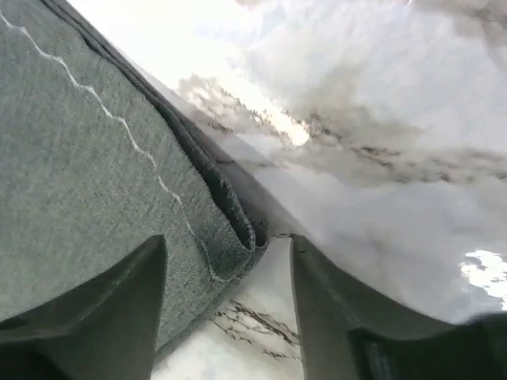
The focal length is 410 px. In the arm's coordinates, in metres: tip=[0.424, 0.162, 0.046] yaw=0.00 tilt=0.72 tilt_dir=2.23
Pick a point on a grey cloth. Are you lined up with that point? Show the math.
Grey cloth: at (48, 160)
Going straight down, the gripper lands at: (253, 225)
Error right in the picture ≈ -0.127 m
Error up in the picture ≈ 0.013 m
Picture right, in the arm's axes = (cos(yaw), sin(yaw)) = (cos(0.00), sin(0.00)) = (1.000, 0.000)
Picture up, in the arm's axes = (-sin(yaw), cos(yaw)) = (0.000, 1.000)
Move = error right * picture right + error up * picture up = -0.127 * (1.000, 0.000) + 0.013 * (0.000, 1.000) = (-0.127, 0.013) m
Target = tip + move = (0.424, 0.162) + (-0.127, 0.013) = (0.297, 0.175) m
Distance to move = sqrt((-0.127)^2 + 0.013^2) = 0.128 m
Lined up (within 0.02 m)? 0.128 >= 0.02, so no
